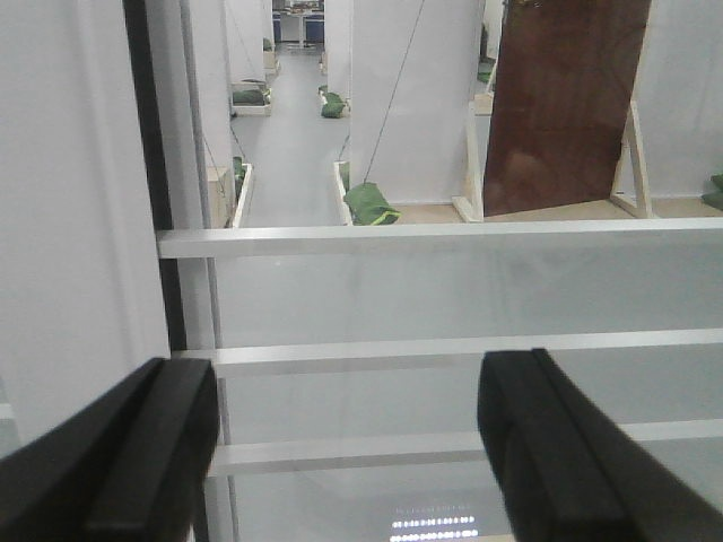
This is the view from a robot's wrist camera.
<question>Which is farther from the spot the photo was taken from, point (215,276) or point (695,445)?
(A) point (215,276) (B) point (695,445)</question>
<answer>B</answer>
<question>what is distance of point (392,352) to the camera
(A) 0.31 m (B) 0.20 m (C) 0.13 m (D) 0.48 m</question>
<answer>A</answer>
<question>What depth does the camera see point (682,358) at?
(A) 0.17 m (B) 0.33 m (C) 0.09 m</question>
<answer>B</answer>
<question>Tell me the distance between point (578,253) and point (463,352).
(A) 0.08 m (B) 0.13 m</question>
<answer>A</answer>
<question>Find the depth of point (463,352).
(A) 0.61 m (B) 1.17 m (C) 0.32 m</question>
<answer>C</answer>
